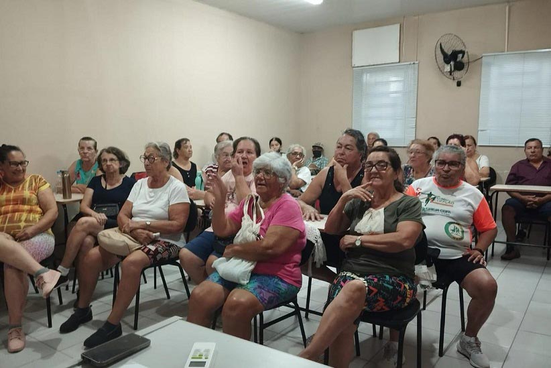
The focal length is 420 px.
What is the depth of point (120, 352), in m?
1.28
